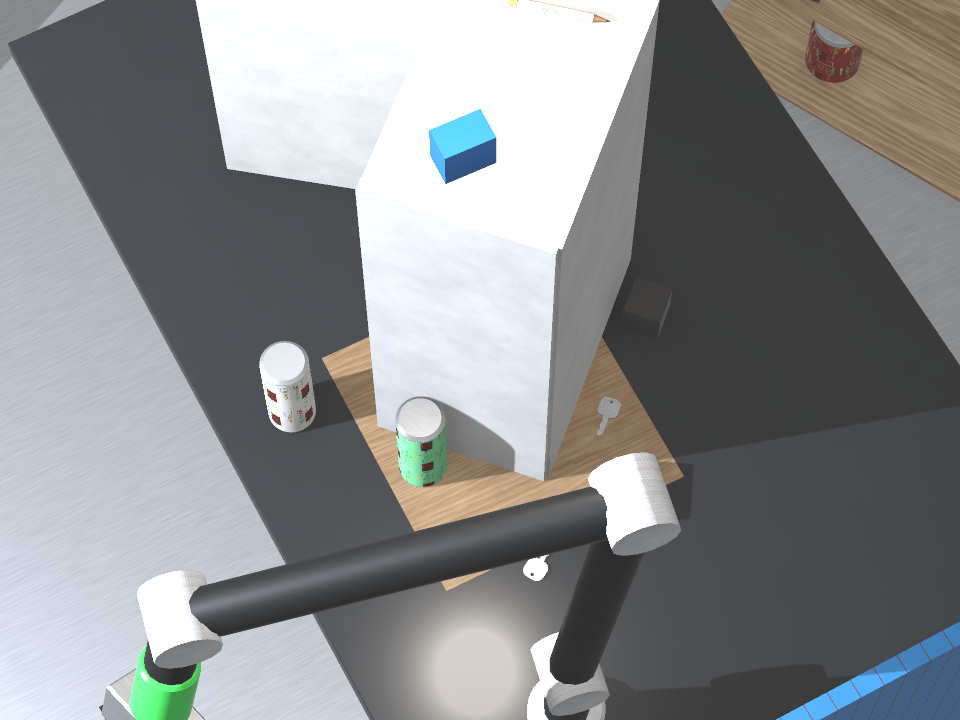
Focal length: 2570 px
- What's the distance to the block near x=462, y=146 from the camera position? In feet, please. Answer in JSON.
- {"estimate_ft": 7.7}
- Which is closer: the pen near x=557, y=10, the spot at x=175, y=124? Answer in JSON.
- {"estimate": "pen near x=557, y=10"}
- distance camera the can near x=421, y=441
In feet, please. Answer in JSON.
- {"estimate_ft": 8.9}
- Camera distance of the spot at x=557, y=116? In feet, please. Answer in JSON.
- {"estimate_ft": 7.9}
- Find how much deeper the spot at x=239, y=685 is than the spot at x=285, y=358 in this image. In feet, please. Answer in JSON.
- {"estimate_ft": 3.1}
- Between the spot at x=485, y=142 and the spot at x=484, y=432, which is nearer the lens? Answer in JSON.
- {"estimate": "spot at x=485, y=142"}
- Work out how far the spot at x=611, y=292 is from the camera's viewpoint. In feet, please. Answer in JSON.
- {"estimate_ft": 9.4}
